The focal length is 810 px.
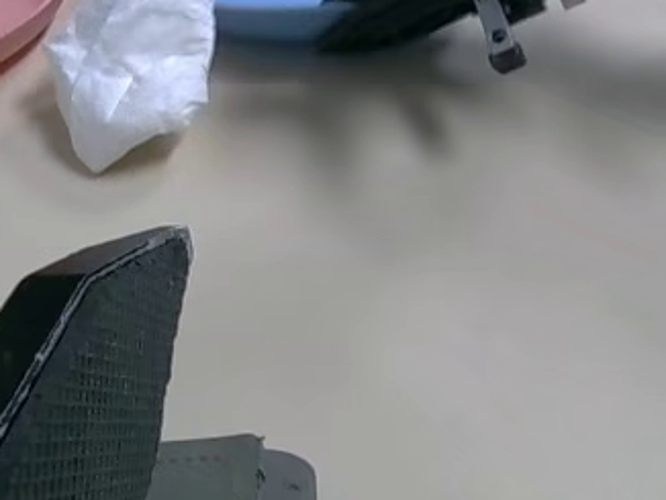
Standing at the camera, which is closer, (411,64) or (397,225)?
(397,225)

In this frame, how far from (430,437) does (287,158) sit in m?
0.129

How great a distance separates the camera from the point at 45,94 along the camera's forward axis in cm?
33.9

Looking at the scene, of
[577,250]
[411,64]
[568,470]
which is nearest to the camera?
[568,470]

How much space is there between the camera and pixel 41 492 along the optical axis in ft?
0.220

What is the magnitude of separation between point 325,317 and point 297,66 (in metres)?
0.140

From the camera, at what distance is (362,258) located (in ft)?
0.891

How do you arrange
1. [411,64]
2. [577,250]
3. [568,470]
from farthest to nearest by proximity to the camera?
[411,64] > [577,250] > [568,470]

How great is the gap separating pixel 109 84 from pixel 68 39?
0.033 metres

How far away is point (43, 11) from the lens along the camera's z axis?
35.0cm

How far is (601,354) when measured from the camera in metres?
0.241

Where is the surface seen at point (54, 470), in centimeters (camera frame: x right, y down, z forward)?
(-2.3, 1.8, 6.9)

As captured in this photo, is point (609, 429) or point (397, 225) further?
point (397, 225)

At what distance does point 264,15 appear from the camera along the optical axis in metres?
0.339

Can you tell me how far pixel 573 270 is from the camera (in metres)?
0.265

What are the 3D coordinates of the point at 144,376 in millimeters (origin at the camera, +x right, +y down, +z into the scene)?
(-20, 14, 90)

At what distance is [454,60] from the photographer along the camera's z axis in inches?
13.81

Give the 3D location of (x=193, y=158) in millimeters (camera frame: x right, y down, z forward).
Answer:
(-53, -36, 311)

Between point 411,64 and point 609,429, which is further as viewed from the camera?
point 411,64

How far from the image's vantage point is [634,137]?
31.3 centimetres

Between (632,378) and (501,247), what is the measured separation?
6.3 cm

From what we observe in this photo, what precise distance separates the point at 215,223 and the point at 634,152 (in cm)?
16.4

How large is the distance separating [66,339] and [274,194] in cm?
22.5
